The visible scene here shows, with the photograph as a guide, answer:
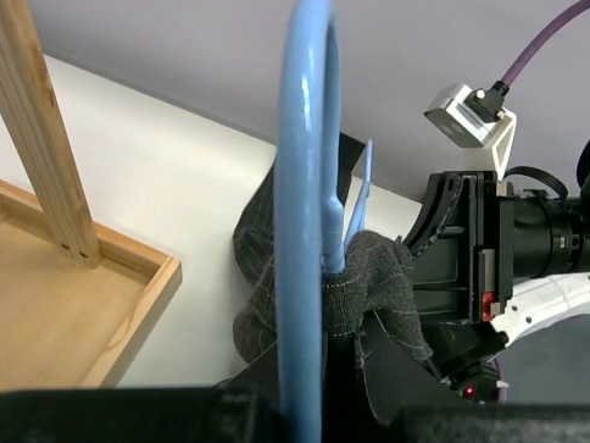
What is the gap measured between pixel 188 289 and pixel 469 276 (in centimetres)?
38.1

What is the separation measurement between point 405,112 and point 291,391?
665 mm

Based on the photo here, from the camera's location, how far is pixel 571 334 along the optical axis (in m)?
0.638

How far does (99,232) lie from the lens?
0.559m

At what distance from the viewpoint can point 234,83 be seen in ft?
2.478

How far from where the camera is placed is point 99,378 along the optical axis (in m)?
0.469

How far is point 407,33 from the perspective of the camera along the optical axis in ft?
1.953

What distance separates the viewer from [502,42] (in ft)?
1.835

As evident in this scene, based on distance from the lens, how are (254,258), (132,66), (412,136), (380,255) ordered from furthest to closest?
(132,66)
(412,136)
(254,258)
(380,255)

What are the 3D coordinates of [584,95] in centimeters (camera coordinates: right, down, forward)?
(36.2, -15.8, 57.1)

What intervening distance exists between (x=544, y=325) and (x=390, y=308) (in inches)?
16.80

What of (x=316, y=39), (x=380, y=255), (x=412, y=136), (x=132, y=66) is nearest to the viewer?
(x=316, y=39)

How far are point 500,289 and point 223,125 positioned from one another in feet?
1.825

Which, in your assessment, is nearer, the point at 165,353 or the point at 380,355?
the point at 380,355

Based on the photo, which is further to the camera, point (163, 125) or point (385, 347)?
point (163, 125)

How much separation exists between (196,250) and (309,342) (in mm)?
574

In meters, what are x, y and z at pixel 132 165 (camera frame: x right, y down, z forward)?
(-0.225, -0.077, 0.686)

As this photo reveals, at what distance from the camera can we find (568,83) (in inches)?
22.34

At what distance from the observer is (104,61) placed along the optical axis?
81.2cm

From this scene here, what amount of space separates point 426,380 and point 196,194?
0.621 meters

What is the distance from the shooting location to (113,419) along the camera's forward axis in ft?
0.112

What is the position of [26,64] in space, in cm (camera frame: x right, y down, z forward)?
(-18.6, -10.9, 35.1)

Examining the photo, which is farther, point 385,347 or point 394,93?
point 394,93
